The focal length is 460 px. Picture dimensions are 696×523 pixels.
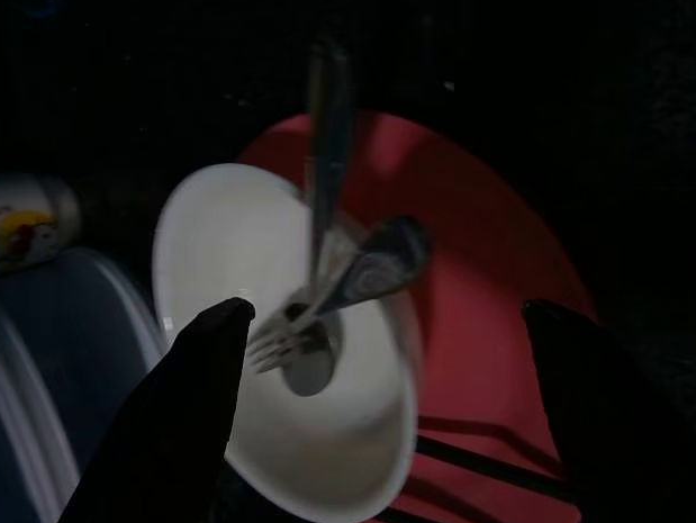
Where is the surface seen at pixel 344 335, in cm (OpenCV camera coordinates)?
(-0.1, 3.3, 20.4)

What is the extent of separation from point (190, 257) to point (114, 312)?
16.3 centimetres

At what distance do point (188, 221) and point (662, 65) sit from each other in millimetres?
180

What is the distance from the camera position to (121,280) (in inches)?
13.49

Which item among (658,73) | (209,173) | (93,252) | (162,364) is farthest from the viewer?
(93,252)

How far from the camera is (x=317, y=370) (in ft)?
0.690

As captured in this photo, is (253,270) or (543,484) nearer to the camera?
(543,484)

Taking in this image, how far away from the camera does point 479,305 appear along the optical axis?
0.163 meters

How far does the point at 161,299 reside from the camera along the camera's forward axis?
229mm

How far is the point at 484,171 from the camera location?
150mm

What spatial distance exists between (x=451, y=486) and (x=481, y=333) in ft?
0.253

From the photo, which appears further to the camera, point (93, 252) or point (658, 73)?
point (93, 252)

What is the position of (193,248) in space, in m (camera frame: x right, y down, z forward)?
(-0.072, -0.006, 0.214)

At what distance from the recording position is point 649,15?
0.415ft

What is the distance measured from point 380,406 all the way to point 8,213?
1.086ft

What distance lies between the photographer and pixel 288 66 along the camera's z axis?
0.688 ft

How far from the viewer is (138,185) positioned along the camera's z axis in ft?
1.068

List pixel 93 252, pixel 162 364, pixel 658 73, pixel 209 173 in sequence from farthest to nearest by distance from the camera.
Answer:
pixel 93 252 → pixel 209 173 → pixel 658 73 → pixel 162 364

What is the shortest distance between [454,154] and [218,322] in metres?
0.102

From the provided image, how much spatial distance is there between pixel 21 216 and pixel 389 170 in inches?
12.84

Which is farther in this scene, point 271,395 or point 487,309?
point 271,395

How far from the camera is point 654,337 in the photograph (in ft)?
0.467

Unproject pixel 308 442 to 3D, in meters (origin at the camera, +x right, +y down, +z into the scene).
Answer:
(-0.018, 0.085, 0.215)
